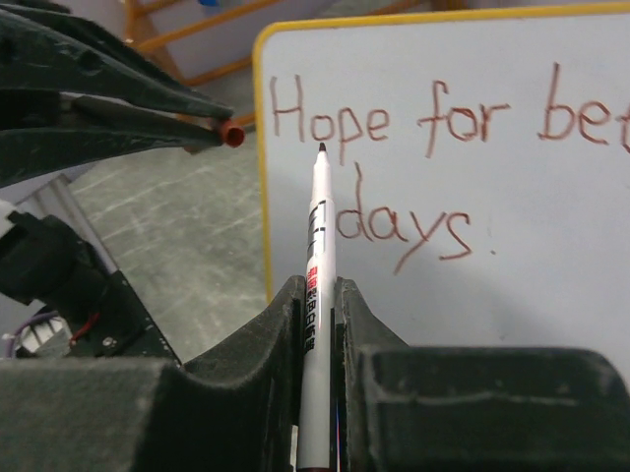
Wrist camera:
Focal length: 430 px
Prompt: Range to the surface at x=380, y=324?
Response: 10.0 cm.

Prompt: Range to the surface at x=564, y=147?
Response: 26.6 cm.

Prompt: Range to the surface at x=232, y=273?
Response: 51.7 cm.

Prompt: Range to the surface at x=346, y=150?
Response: 33.4 cm.

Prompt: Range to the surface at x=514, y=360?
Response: 3.3 cm.

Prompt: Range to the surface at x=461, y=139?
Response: 29.3 cm.

